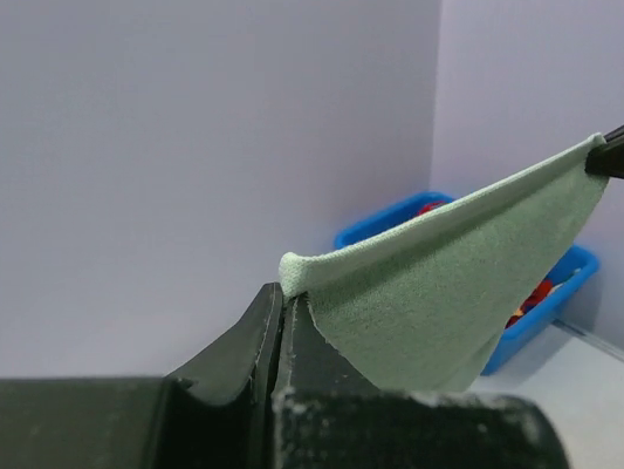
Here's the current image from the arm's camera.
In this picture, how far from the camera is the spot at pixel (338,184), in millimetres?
The camera is 885 mm from the spot at pixel (338,184).
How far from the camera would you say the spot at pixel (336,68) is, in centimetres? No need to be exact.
Somewhere near 77 cm.
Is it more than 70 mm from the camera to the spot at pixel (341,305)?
yes
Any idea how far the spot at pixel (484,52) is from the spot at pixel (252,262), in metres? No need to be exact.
~0.56 m
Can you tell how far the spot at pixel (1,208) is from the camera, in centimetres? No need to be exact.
The depth is 55 cm.
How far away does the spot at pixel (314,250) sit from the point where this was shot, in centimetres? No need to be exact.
I'd estimate 92 cm.
